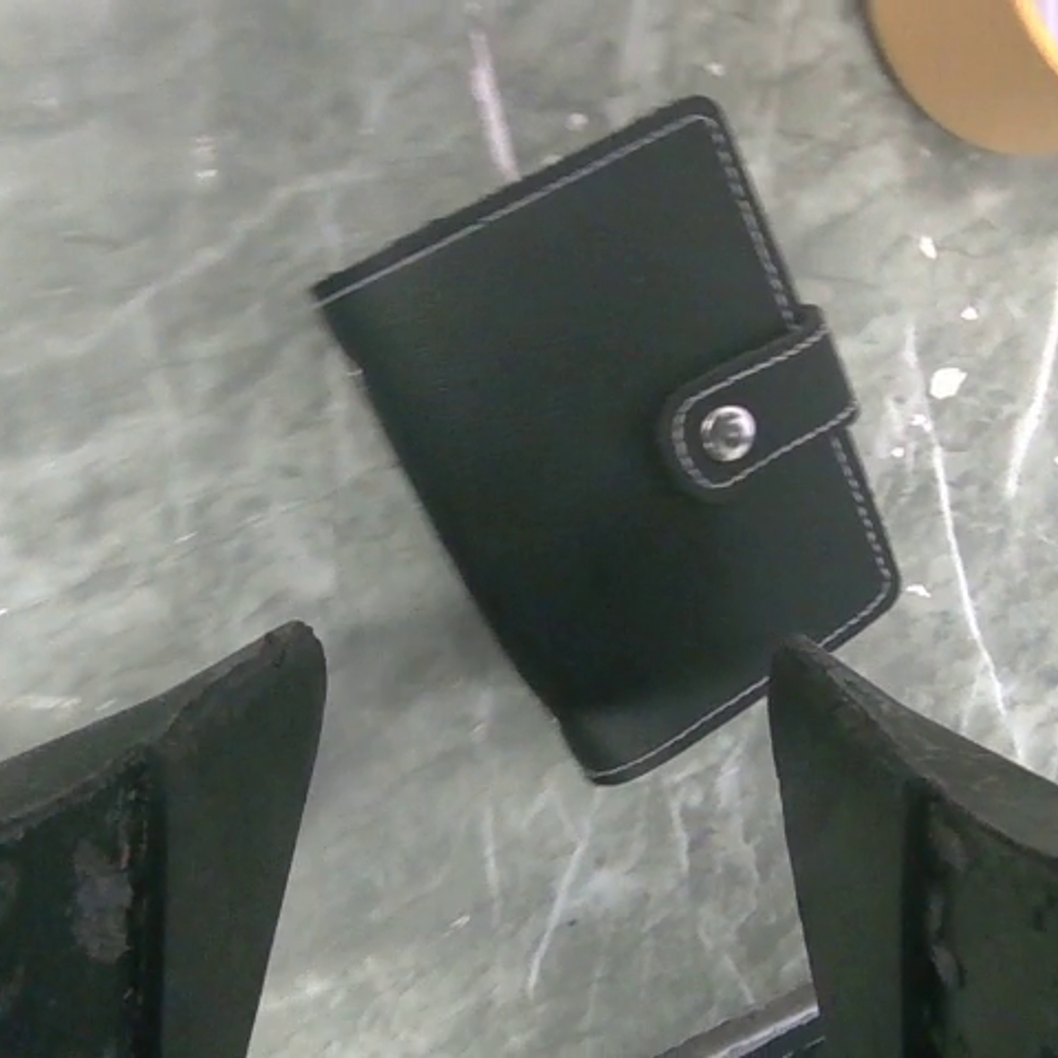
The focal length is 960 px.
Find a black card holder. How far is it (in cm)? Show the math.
Location: (591, 351)
Edges: (445, 546), (831, 347)
Size in the image = √((831 − 445)² + (546 − 347)²) = 434 px
Actual size ≈ 7.8 cm
Depth = focal length × actual size / size in the image = 960 × 7.8 / 434 = 17.3 cm
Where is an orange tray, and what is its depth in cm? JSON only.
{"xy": [981, 65], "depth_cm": 16.0}
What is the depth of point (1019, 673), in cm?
23.0
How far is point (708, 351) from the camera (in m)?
0.168
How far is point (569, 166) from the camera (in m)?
0.155
